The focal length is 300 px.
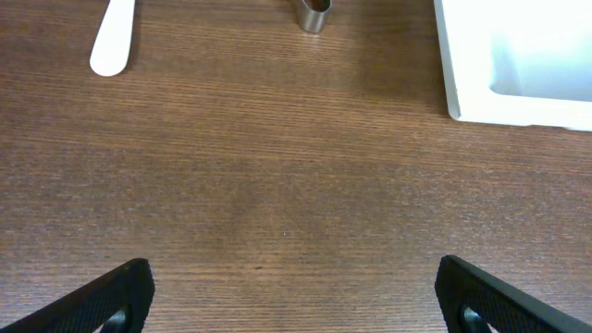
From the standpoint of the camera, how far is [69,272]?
0.157m

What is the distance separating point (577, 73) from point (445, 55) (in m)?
0.134

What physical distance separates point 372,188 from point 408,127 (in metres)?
0.050

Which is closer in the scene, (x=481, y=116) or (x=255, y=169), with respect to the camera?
(x=481, y=116)

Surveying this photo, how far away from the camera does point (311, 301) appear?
0.535 ft

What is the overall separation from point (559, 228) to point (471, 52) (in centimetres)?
12.6

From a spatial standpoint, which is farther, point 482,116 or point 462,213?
point 462,213

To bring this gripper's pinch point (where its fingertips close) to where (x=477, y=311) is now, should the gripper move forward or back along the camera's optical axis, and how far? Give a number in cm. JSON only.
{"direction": "back", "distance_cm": 2.0}

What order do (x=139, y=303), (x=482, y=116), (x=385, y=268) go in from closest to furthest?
(x=139, y=303) < (x=482, y=116) < (x=385, y=268)

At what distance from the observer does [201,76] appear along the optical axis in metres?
0.197

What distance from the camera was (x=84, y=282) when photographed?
0.513 feet

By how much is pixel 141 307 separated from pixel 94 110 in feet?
0.475

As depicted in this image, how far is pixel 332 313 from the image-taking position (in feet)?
0.532

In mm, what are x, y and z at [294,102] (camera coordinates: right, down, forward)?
(-1, -43, 197)

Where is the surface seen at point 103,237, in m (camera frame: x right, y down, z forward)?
(-0.106, 0.038, 0.163)

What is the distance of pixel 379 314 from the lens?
0.537ft

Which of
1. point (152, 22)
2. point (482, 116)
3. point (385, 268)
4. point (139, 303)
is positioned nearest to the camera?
point (139, 303)

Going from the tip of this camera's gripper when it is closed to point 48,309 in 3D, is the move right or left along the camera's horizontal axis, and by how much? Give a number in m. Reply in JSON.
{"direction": "left", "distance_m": 0.052}

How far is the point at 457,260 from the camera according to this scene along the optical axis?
0.087 m

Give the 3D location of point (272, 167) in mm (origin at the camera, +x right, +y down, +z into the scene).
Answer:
(-15, 0, 183)

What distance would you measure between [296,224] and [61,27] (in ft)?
0.666

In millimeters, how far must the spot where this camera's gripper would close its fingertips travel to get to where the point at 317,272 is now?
78

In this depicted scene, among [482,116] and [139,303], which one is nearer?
[139,303]

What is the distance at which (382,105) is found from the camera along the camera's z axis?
0.201m

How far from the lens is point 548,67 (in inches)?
8.61

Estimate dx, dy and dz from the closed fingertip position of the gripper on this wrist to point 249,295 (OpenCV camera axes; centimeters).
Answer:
(-2.5, 3.5, 6.6)

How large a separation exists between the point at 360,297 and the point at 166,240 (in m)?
0.112
